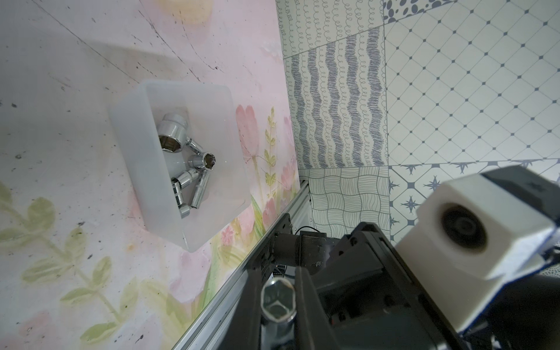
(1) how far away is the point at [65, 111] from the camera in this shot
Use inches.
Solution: 6.4 inches
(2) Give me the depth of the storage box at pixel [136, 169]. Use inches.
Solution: 7.6 inches
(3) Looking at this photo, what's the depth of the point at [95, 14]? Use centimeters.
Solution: 18.2 centimeters
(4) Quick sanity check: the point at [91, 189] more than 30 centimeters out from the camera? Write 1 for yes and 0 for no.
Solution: 0
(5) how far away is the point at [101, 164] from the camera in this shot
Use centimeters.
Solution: 18.3 centimeters
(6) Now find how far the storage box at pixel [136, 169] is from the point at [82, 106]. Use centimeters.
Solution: 6.5 centimeters
